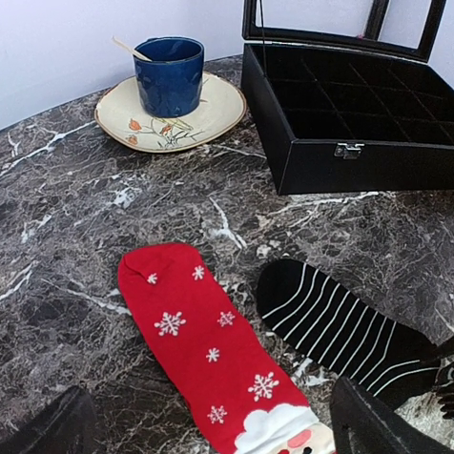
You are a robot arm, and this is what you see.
Q1. If your eyes travel down the frame, which of the black sock @ x=338, y=319 or the blue cup is the final one they meet?
A1. The black sock

Q2. Is the x-value of the red sock @ x=214, y=353 larger than that of the black sock @ x=338, y=319 in the image?
A2. No

Q3. Which direction should the black sock @ x=338, y=319 be nudged, left or right, to bring it sideways toward the blue cup in the picture?
A3. Left

Q4. Moving straight at a fixed speed, which of the blue cup or the red sock @ x=214, y=353 would take the camera fewer seconds to touch?
A4. The red sock

Q5. Which gripper side, left or right, should face away from the blue cup for a sideways push, as the camera sees it?
A5. Right

Q6. In a Cartesian frame with y pointing up over the image, would subtracting the y of the black sock @ x=338, y=319 from the y of the blue cup give a positive or negative number?
A6. Positive

